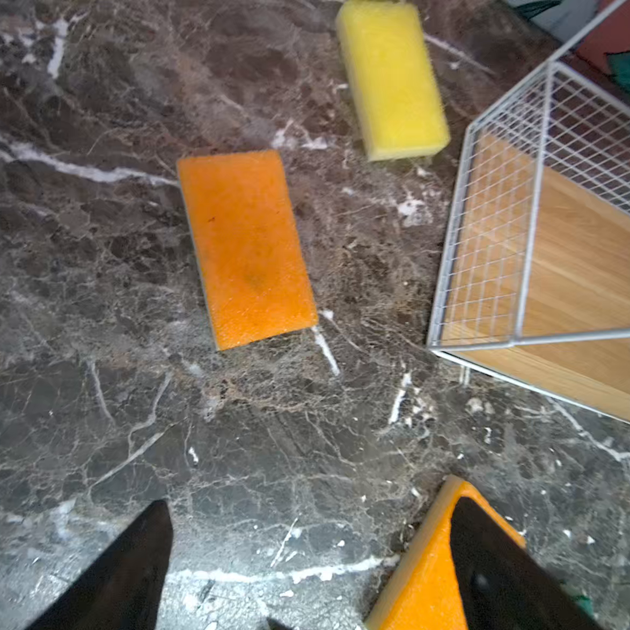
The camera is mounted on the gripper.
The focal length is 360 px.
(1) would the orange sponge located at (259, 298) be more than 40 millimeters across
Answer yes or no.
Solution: yes
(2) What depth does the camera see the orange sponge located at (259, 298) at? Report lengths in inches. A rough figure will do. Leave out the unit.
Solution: 9
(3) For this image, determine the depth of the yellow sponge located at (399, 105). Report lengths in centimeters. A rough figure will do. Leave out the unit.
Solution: 29
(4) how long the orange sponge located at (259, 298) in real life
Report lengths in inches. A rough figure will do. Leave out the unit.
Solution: 4
